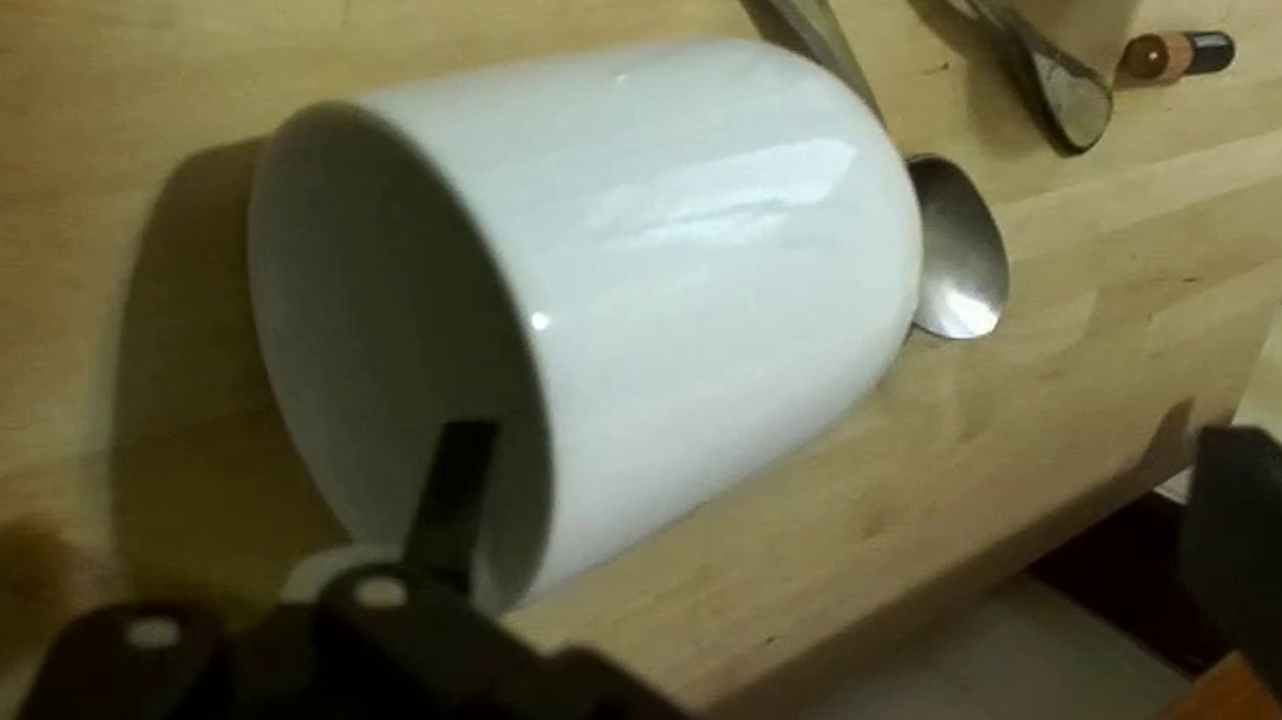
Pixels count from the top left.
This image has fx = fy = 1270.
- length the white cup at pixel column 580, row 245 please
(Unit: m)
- 0.113 m
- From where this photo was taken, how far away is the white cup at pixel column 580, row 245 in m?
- 0.170 m
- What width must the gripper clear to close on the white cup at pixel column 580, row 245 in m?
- 0.072 m
